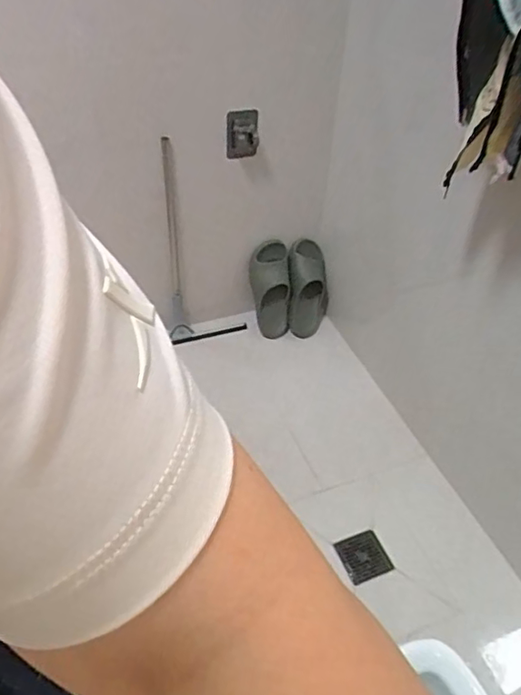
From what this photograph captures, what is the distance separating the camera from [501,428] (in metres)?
1.26

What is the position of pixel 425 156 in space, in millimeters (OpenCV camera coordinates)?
(339, -390, 1174)

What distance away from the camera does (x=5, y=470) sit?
110 millimetres

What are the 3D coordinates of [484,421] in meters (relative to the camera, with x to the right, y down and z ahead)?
(0.504, 0.167, 1.295)

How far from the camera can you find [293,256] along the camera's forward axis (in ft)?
4.94

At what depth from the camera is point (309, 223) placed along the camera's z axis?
1483 mm

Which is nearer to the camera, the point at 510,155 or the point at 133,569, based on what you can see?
the point at 133,569

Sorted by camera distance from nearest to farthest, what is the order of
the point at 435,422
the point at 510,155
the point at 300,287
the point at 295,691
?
1. the point at 295,691
2. the point at 510,155
3. the point at 435,422
4. the point at 300,287

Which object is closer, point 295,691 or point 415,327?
point 295,691

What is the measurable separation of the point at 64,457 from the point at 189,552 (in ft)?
0.12

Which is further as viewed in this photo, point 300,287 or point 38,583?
point 300,287

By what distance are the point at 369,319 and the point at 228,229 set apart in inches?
17.19

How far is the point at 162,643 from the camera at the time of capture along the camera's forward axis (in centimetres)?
13.3

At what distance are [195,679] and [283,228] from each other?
1432 millimetres

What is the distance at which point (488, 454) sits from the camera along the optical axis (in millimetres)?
1277

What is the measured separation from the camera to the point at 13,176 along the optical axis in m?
0.12

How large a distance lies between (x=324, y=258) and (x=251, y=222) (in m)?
0.22

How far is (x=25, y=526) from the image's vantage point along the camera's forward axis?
114mm

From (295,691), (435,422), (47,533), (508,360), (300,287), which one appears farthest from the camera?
(300,287)

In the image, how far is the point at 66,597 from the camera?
121mm

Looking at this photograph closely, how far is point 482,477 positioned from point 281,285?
67.4 cm

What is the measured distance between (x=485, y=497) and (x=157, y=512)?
1291 millimetres

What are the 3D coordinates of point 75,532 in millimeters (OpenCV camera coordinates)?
(-38, 38, 117)
